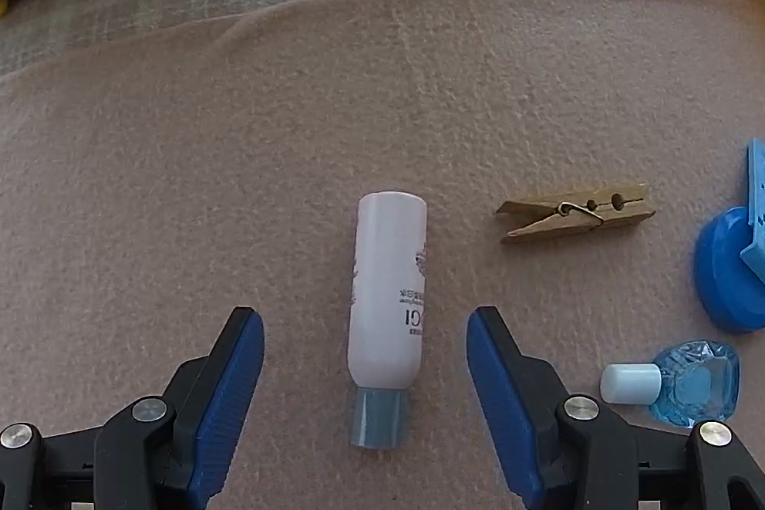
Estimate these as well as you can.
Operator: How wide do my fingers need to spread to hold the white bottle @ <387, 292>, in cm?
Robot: Approximately 2 centimetres
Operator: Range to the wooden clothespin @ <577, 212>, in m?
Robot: Approximately 0.14 metres
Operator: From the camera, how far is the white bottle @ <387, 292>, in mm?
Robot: Approximately 123 millimetres
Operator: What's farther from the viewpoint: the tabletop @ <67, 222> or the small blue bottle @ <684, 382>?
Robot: The tabletop
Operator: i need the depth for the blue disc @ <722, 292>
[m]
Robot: Approximately 0.13 metres
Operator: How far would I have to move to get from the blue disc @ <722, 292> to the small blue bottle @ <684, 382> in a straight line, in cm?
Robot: Approximately 4 centimetres
